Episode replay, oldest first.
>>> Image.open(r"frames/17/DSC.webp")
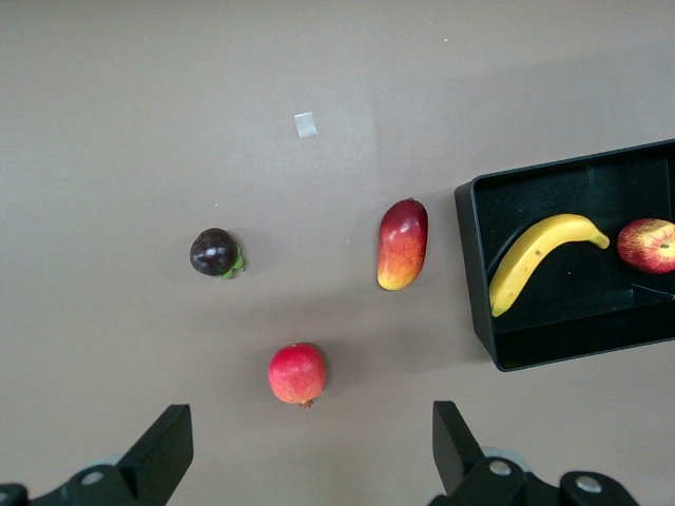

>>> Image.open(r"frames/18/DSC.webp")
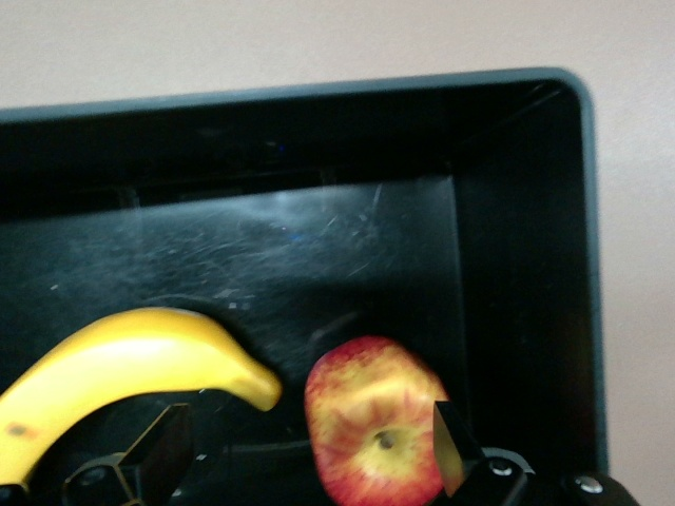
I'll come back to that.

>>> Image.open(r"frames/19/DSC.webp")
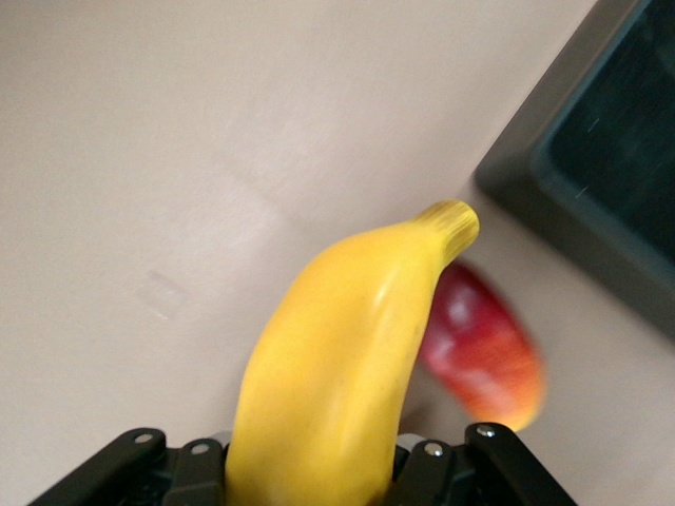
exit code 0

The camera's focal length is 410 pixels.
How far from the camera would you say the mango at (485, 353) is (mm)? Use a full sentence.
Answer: Measured from the camera, the mango at (485, 353) is 235 mm away.
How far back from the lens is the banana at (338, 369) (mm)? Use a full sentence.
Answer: From where the picture was taken, the banana at (338, 369) is about 103 mm away.
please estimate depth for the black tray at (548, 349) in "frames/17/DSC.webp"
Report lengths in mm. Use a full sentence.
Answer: The black tray at (548, 349) in "frames/17/DSC.webp" has a depth from the camera of 525 mm.
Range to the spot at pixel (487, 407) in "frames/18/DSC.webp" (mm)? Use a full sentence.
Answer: The z-distance from the camera to the spot at pixel (487, 407) in "frames/18/DSC.webp" is 215 mm.
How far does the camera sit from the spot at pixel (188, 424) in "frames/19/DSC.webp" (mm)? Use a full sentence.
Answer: Along the camera's viewing axis, the spot at pixel (188, 424) in "frames/19/DSC.webp" is 276 mm out.
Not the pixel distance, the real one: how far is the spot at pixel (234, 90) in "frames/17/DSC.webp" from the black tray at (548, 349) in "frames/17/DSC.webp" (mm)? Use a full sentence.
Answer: Taking depth into account, the spot at pixel (234, 90) in "frames/17/DSC.webp" and the black tray at (548, 349) in "frames/17/DSC.webp" are 533 mm apart.
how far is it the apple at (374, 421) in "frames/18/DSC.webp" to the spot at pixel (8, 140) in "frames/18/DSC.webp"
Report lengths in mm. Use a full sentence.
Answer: In the real scene, the apple at (374, 421) in "frames/18/DSC.webp" and the spot at pixel (8, 140) in "frames/18/DSC.webp" are separated by 161 mm, point to point.
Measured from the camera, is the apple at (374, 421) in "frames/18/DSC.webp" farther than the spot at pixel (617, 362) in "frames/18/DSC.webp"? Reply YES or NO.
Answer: NO
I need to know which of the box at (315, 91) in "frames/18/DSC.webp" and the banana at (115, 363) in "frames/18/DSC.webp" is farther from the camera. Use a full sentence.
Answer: As for the box at (315, 91) in "frames/18/DSC.webp" and the banana at (115, 363) in "frames/18/DSC.webp", the farther away is the banana.
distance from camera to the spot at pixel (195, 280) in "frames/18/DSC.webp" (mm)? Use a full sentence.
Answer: The spot at pixel (195, 280) in "frames/18/DSC.webp" is at a depth of 216 mm.
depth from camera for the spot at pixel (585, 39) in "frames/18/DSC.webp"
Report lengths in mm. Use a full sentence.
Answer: The spot at pixel (585, 39) in "frames/18/DSC.webp" lies at roughly 228 mm from the camera.
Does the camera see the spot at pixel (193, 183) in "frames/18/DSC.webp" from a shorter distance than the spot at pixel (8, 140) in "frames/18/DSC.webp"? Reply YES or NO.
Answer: NO
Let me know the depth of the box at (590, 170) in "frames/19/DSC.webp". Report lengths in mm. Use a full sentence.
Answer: Looking through the camera, the box at (590, 170) in "frames/19/DSC.webp" is about 285 mm away.
